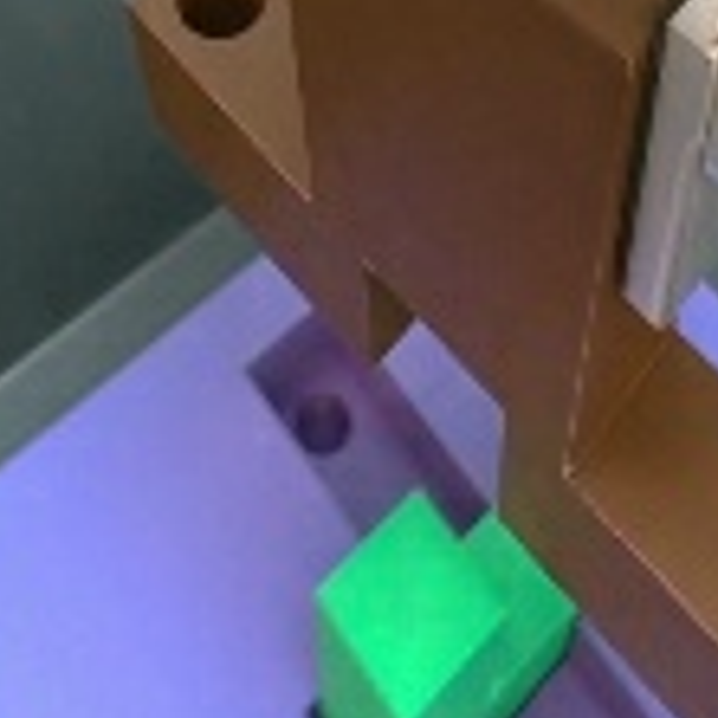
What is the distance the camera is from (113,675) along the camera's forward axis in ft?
0.885

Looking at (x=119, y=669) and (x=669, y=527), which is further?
(x=119, y=669)

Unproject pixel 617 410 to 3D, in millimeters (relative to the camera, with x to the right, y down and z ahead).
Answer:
(43, 6, 165)

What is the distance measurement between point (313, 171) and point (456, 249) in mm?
37

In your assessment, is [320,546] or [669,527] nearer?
[669,527]

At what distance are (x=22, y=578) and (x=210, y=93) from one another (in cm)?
13.2

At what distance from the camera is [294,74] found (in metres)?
0.201

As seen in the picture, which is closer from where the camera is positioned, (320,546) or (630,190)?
(630,190)

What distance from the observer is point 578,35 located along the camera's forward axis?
106 millimetres

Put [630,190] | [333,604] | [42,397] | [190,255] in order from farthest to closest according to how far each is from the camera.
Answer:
[190,255] > [42,397] > [333,604] > [630,190]

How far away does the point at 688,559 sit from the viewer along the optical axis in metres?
0.154

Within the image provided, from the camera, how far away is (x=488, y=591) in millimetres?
222

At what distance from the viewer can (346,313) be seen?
0.202m

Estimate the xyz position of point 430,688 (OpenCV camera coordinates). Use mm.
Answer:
(15, 51, 213)

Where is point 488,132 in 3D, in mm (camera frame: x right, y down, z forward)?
(17, -22, 130)

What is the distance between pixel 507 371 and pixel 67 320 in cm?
25.7

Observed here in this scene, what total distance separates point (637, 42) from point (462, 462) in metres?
0.200

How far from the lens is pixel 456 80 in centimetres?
13.0

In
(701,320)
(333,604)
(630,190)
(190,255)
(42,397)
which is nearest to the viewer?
(630,190)

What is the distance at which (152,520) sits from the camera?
0.948ft

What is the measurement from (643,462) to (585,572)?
2.0 centimetres

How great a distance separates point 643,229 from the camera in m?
0.121

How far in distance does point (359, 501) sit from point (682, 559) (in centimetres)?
16.9
